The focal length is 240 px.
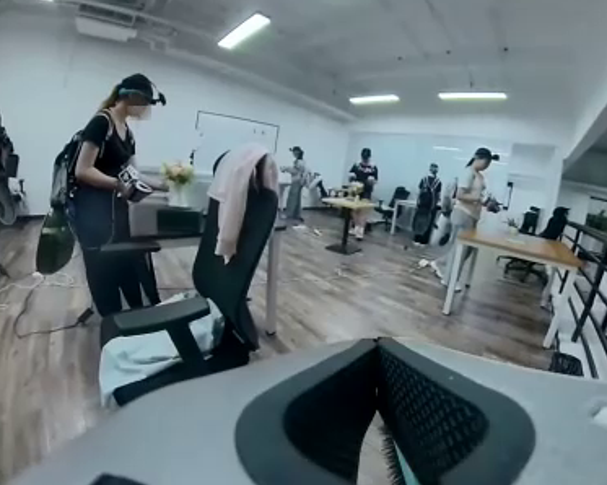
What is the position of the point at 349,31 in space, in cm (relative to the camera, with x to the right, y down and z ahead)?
(57.8, -372.4, 343.4)

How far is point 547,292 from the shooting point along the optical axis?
1863mm

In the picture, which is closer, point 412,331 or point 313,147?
point 412,331

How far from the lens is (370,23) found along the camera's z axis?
305.2 cm

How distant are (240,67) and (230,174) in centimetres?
464.9

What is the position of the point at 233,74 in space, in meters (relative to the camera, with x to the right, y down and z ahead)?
(-1.570, -3.262, 4.394)

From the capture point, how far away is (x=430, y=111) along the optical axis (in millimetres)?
4571

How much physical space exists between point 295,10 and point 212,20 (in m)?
1.484

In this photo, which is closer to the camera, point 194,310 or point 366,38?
point 194,310

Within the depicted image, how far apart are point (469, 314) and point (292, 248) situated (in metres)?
2.398

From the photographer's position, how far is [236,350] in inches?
36.52

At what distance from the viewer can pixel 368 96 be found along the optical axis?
15.327 feet

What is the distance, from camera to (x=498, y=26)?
198.6 centimetres

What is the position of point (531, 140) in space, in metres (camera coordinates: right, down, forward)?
(4.195, -1.904, 3.086)

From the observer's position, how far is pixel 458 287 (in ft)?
7.962

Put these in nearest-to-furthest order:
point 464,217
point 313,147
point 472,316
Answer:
point 472,316 < point 464,217 < point 313,147

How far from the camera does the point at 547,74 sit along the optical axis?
231.7 cm

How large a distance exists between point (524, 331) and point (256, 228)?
2.299 metres

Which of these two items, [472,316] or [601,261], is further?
[472,316]

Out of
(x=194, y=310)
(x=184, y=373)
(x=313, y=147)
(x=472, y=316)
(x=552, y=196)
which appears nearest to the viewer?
(x=194, y=310)

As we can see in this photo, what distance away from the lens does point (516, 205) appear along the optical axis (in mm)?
3965

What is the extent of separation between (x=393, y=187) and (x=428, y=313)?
4.327 metres

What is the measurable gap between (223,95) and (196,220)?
180.23 inches
